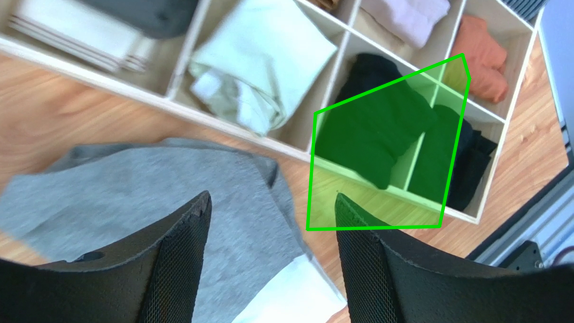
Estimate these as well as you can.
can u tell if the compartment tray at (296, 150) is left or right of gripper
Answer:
Right
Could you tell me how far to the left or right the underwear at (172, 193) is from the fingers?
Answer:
Left: 8.4 centimetres
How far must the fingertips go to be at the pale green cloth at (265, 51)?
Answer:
Approximately 11.9 centimetres
